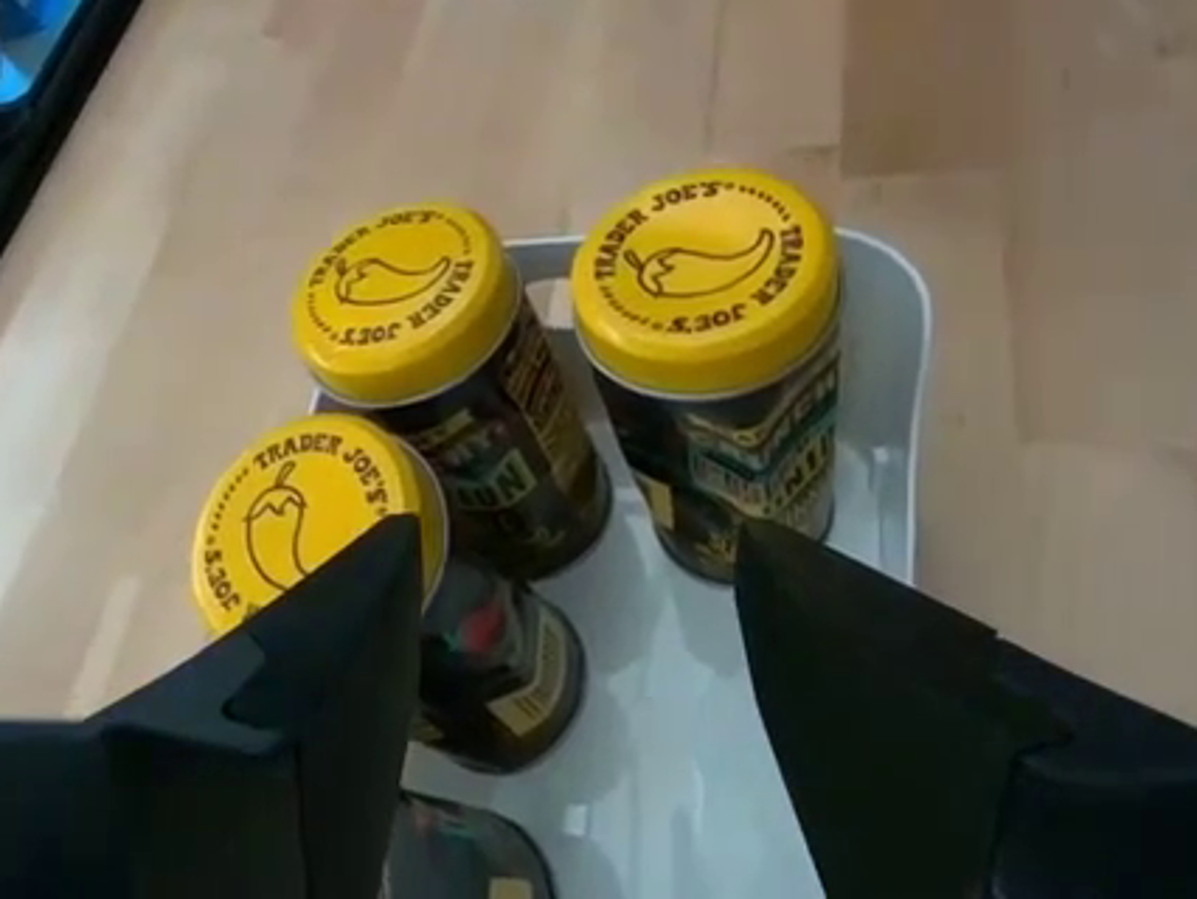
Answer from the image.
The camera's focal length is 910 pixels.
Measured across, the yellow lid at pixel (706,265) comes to 5 centimeters.
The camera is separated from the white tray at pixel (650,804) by 22 centimeters.
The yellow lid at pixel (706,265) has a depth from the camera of 17 centimeters.
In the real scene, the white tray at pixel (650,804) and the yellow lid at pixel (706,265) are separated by 14 centimeters, point to point.
